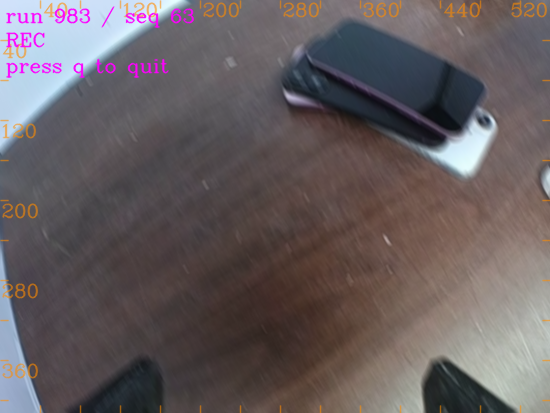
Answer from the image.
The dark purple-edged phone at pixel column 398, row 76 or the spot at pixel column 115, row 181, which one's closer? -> The dark purple-edged phone at pixel column 398, row 76
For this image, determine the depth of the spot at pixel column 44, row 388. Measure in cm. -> 23.6 centimetres
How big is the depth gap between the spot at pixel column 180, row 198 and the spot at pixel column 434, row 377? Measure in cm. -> 18.8 centimetres
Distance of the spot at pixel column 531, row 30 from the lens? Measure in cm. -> 26.3 centimetres
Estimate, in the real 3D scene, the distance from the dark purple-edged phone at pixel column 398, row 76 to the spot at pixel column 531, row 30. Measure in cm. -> 22.9 centimetres
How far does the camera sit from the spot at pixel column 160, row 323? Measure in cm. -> 23.7 centimetres
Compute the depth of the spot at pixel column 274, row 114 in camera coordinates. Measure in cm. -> 28.2 centimetres
